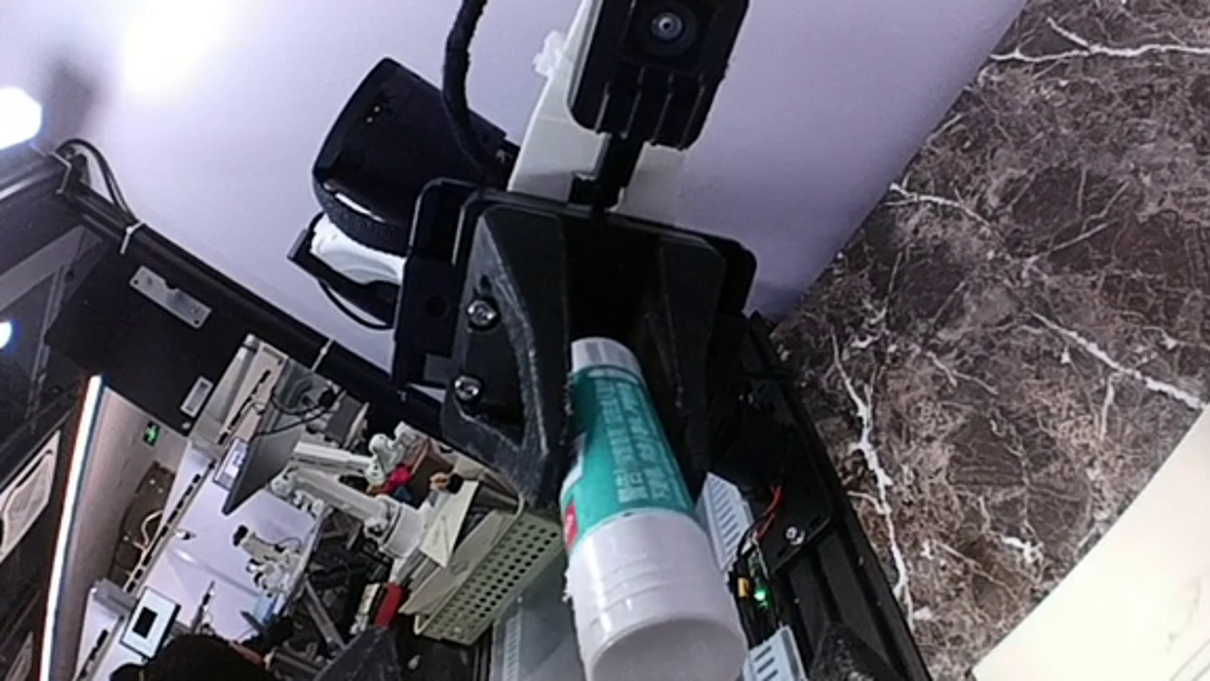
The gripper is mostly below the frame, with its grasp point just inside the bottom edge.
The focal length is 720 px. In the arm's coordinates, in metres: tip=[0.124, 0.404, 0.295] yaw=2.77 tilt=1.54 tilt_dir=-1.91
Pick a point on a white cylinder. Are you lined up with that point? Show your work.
White cylinder: at (656, 620)
Spot straight below the gripper: (604, 663)
Error right in the picture ≈ 0.013 m
Error up in the picture ≈ -0.001 m
Picture right, in the arm's axes = (cos(yaw), sin(yaw)) = (cos(2.77), sin(2.77)) = (-0.932, 0.363)
Picture up, in the arm's axes = (-sin(yaw), cos(yaw)) = (-0.363, -0.932)
Move = error right × picture right + error up × picture up = 0.013 × (-0.932, 0.363) + (-0.001) × (-0.363, -0.932) = (-0.012, 0.006) m
New position = tip + move = (0.124, 0.404) + (-0.012, 0.006) = (0.112, 0.410) m
Distance to move = √((-0.012)² + 0.006²) = 0.013 m
Lined up (within 0.02 m)? 0.013 < 0.02, so yes
